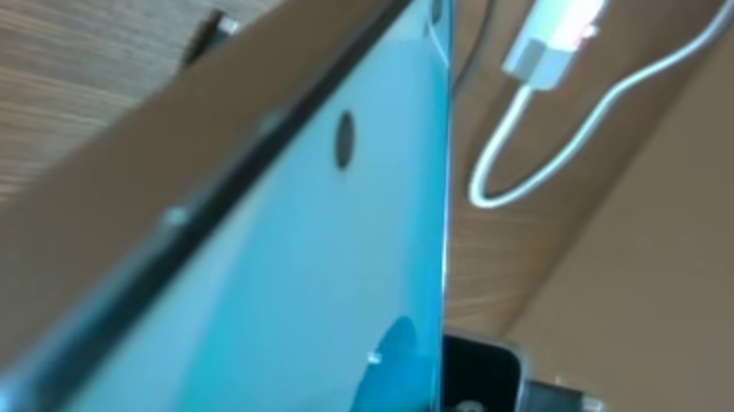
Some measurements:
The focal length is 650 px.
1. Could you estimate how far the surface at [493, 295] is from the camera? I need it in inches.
30.8 in
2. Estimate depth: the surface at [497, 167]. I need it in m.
0.562 m
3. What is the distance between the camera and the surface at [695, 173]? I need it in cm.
80.9 cm
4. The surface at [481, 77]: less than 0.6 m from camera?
yes
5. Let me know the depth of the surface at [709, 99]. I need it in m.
0.798 m
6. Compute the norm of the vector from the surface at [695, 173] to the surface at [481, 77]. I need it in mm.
480 mm
